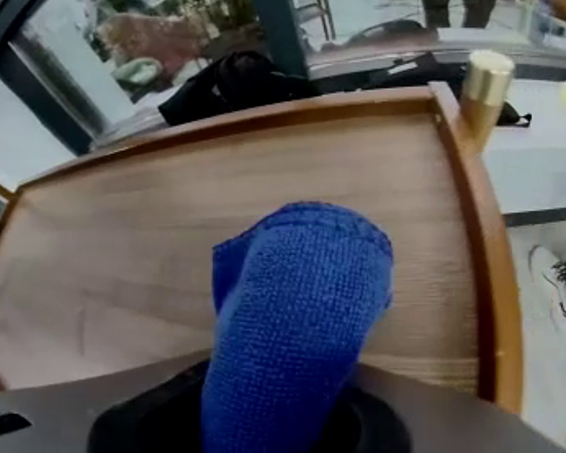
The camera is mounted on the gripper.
Q: Please identify which of pixel [164, 197] and the blue cloth seen at [290, 319] is nearest the camera.
A: The blue cloth seen at [290, 319]
Q: From where this photo was taken, how far away is pixel [404, 156] in meters?
A: 0.133 meters
Q: depth of pixel [391, 48]
(Unit: meters)
A: 0.610 meters
Q: Is pixel [442, 98] farther from the camera than pixel [69, 90]?
A: No
Q: What distance is pixel [251, 182] from the camera at in meters?
A: 0.157 meters
Q: I need the actual distance from the blue cloth seen at [290, 319] to pixel [164, 197], not the on-screen one. (Unit: meters)
A: 0.161 meters
Q: how far away is pixel [457, 282] from pixel [251, 182]
(Unit: meters)
A: 0.125 meters
Q: How far away does pixel [457, 282] sit from the point where this was shot in meters?
A: 0.096 meters
